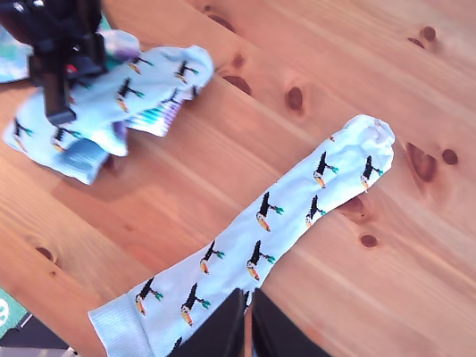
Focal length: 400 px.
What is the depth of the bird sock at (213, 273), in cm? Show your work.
True span ~ 29.4 cm
Opposite edges: (107, 352), (392, 143)
Span in pixels = sqrt((392 - 107)**2 + (352 - 143)**2) = 353 px
Distance = focal length * true span / span in pixels = 400 * 29.4 / 353 = 33.3 cm
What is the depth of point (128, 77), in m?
0.344
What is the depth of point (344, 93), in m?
0.384
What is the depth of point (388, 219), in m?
0.353
